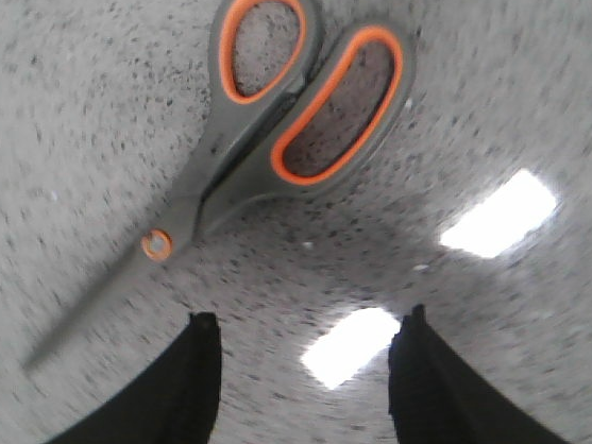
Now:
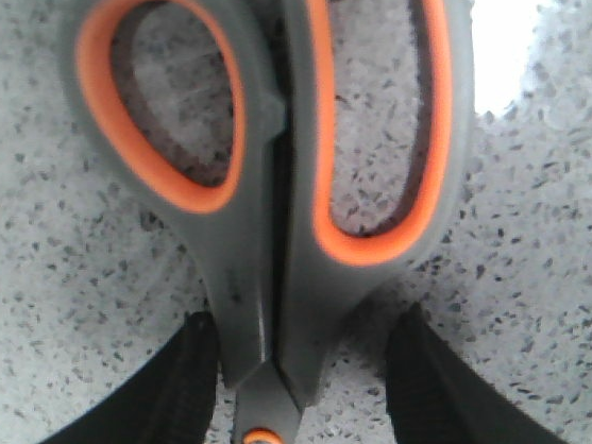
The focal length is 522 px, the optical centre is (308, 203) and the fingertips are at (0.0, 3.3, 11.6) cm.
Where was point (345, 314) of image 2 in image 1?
[255, 199]
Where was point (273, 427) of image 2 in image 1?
[172, 236]
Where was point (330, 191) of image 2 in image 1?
[293, 137]
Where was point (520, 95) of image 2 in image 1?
[404, 162]
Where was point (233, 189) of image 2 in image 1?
[252, 101]
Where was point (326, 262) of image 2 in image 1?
[267, 165]
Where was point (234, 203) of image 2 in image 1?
[247, 107]
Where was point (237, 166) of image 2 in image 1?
[262, 94]
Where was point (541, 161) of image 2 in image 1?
[394, 199]
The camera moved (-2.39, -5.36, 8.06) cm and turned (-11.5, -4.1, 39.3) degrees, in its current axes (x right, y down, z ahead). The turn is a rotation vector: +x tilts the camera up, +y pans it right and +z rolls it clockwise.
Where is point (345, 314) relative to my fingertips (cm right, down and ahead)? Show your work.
Match in image 1: (255, 199)
Lens distortion: small
Without the rotation = (255, 199) rotated by (11.5, 4.1, -39.3) degrees = (264, 124)
Shift in y = 124 − 314 = -190 px
Pixels from centre = 124 − 203 = -79 px
Depth = (focal length × move down − pixels from centre × move ahead) / shift = (522 × (-5.36) − (-79) × 8.06) / (-190) = (-2797.92 − (-636.74)) / (-190) = -2161.18 / (-190) = 11.4 cm
Right of the camera = (x − centre x) × depth / focal length = (345 − 308) × 11.4 / 522 = 0.8 cm
Down from the camera = (y − centre y) × depth / focal length = (314 − 203) × 11.4 / 522 = 2.4 cm
Offset = (right, down, depth) − fingertips = (0.8, 2.4, 11.4) − (0.0, 3.3, 11.6) = (0.8, -0.9, -0.2) cm
Between the fingers? yes
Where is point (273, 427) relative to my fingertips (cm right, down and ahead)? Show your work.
Match in image 1: (172, 236)
Lens distortion: small
Without the rotation = (172, 236) rotated by (11.5, 4.1, -39.3) degrees = (226, 204)
Shift in y = 204 − 427 = -223 px
Pixels from centre = 204 − 203 = 1 px
Depth = (focal length × move down − pixels from centre × move ahead) / shift = (522 × (-5.36) − 1 × 8.06) / (-223) = (-2797.92 − 8.06) / (-223) = -2805.98 / (-223) = 12.6 cm
Right of the camera = (x − centre x) × depth / focal length = (273 − 308) × 12.6 / 522 = -0.8 cm
Down from the camera = (y − centre y) × depth / focal length = (427 − 203) × 12.6 / 522 = 5.4 cm
Offset = (right, down, depth) − fingertips = (-0.8, 5.4, 12.6) − (0.0, 3.3, 11.6) = (-0.8, 2.1, 1.0) cm
Between the fingers? no
